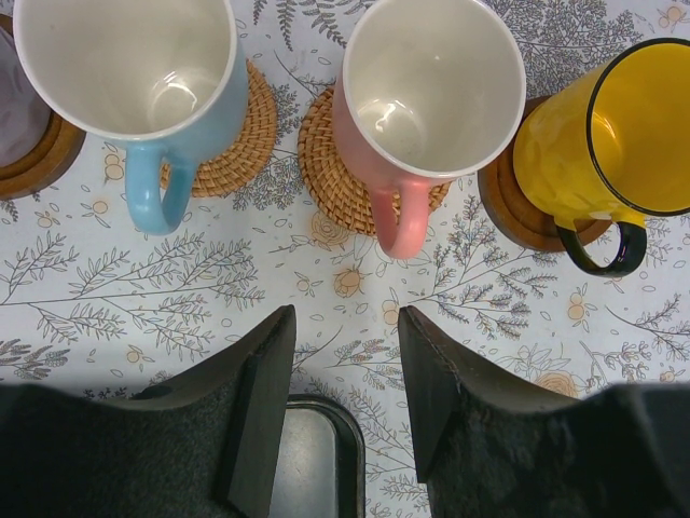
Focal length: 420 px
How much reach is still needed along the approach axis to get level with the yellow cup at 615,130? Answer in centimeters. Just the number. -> 17.0
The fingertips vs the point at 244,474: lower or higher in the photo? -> higher
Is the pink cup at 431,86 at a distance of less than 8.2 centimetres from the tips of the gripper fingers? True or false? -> false
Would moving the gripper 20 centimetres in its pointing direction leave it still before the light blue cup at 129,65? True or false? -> false
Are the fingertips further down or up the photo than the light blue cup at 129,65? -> down
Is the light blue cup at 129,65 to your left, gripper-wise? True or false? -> true
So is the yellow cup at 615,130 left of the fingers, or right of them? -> right
